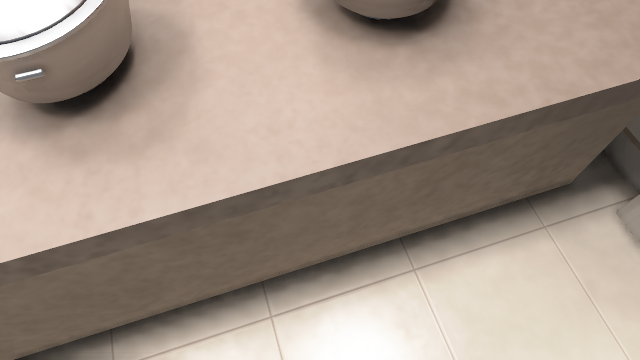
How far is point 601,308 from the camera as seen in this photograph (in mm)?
1658

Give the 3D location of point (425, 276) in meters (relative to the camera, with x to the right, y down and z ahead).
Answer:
(0.424, 0.388, 1.735)

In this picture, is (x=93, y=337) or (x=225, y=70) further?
(x=93, y=337)

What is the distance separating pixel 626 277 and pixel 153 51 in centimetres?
189.0

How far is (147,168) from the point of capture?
35.32 inches

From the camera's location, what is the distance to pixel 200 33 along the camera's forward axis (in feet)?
3.588

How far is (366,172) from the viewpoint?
3.124 ft

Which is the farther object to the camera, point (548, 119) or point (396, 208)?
point (396, 208)

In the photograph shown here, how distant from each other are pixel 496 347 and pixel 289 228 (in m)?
0.906

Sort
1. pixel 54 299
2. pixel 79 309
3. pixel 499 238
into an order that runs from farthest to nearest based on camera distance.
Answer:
pixel 499 238 → pixel 79 309 → pixel 54 299

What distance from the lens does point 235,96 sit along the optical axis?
3.242 feet

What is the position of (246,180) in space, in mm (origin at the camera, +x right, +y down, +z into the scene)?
(-149, 1, 877)

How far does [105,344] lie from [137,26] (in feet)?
3.920

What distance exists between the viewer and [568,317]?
1.644 metres

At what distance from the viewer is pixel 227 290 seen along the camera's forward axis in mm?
1708

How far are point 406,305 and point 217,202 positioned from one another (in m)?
1.077

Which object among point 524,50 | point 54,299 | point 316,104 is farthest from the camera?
point 54,299

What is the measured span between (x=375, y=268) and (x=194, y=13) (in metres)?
1.155

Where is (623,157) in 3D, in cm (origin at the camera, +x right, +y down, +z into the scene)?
(134.9, -10.0, 191.8)

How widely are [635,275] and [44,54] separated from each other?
2.081 metres

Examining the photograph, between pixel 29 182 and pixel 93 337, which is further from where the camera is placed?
pixel 93 337

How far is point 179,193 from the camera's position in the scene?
0.866 m

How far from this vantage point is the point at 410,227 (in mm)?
1757
